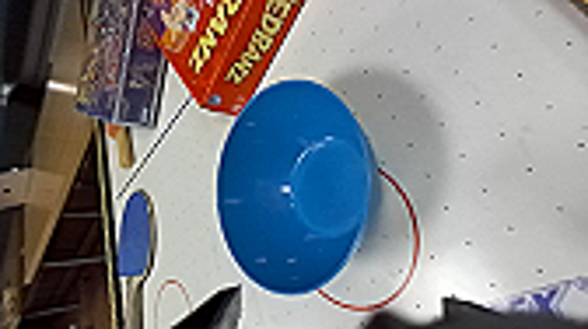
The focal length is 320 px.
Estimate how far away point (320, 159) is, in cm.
27.7
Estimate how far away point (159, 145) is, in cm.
55.9
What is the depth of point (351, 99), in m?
0.256
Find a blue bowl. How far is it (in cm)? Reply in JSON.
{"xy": [295, 169], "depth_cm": 29.4}
